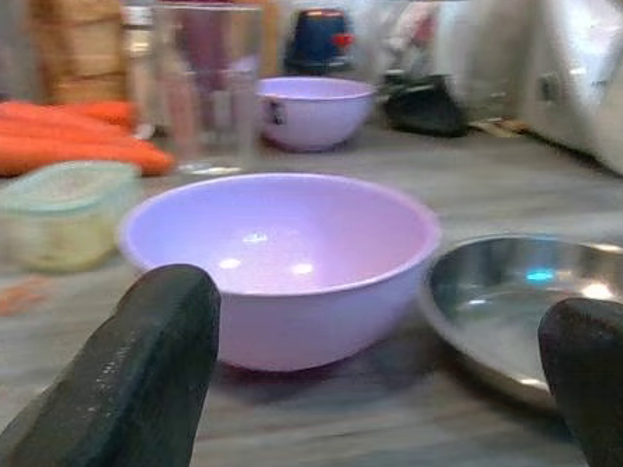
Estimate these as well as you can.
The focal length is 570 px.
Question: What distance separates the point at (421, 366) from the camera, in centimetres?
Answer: 26.5 cm

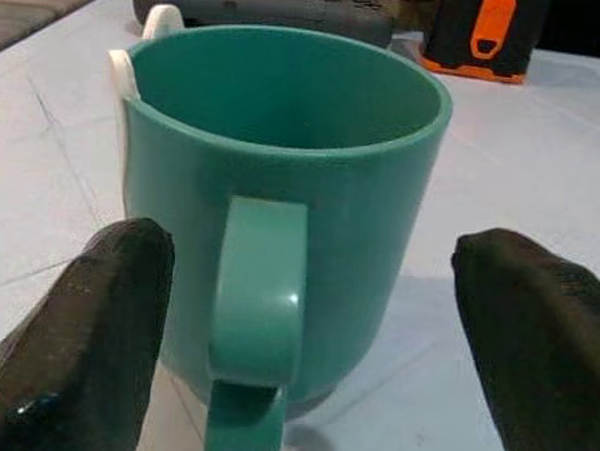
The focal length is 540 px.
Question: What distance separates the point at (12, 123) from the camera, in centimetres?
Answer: 27.1 cm

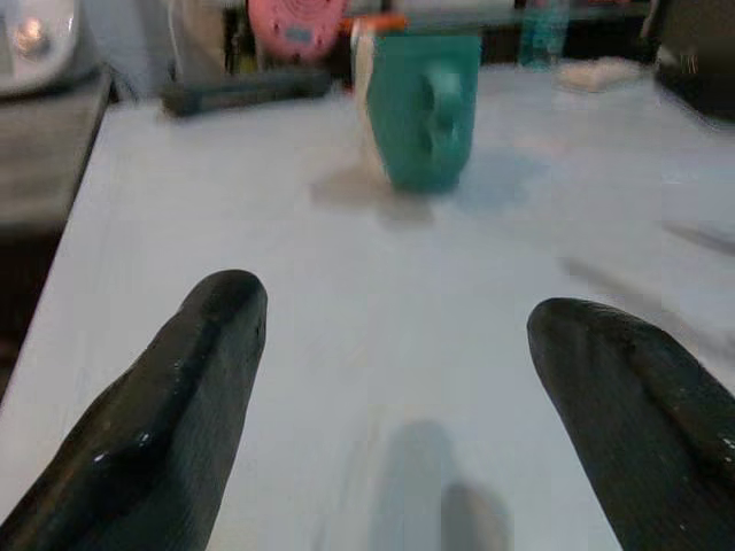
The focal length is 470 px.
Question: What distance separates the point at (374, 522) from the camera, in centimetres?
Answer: 13.4 cm

